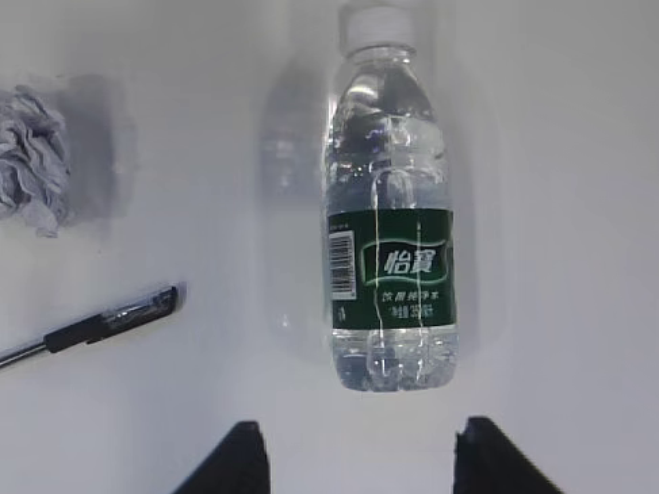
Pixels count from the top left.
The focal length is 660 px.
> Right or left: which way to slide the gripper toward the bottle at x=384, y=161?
right
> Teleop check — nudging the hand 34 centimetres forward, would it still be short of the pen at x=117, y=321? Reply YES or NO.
NO
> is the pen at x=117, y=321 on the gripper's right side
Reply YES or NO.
NO
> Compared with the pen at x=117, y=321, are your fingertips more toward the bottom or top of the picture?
bottom
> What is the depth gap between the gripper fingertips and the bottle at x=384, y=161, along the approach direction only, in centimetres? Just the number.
19.7
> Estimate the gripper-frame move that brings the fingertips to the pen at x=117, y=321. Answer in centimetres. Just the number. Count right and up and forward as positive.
(-12.0, -7.6, 20.6)
